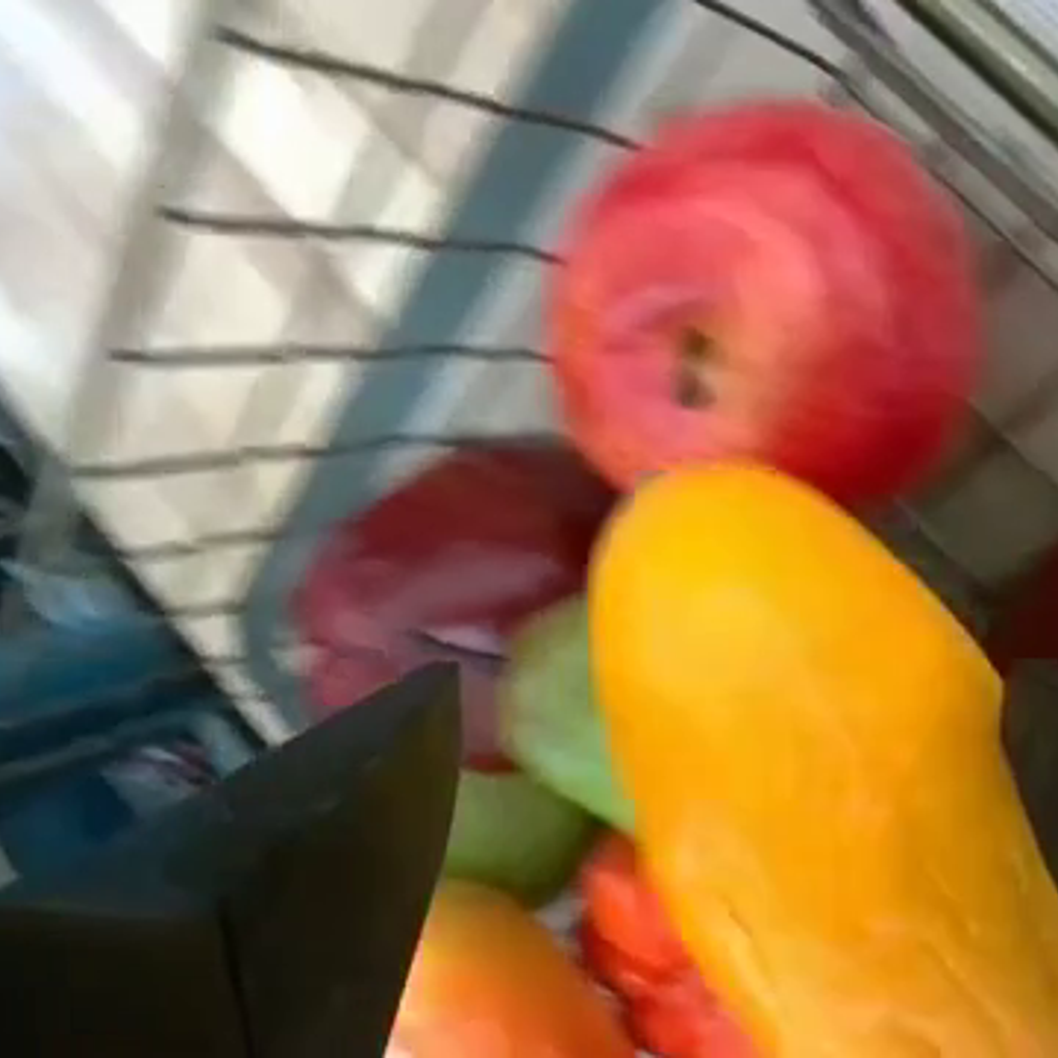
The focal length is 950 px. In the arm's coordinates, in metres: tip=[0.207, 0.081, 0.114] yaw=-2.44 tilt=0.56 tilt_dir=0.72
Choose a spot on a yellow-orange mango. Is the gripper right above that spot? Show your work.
Yellow-orange mango: pixel (827, 768)
Where the gripper would land: (768, 660)
Offset right in the image ≈ 0.010 m
Offset up in the image ≈ -0.010 m
Image right, in the arm's axes = (cos(yaw), sin(yaw)) = (cos(-2.44), sin(-2.44)) = (-0.764, -0.645)
Image up, in the arm's axes = (-sin(yaw), cos(yaw)) = (0.645, -0.764)
Move = offset right × image right + offset up × image up = 0.010 × (-0.764, -0.645) + (-0.010) × (0.645, -0.764) = (-0.014, 0.001) m
New position = tip + move = (0.207, 0.081) + (-0.014, 0.001) = (0.193, 0.082) m
Length of the move = √((-0.014)² + 0.001²) = 0.014 m
Lined up (within 0.02 m)? 0.014 < 0.02, so yes
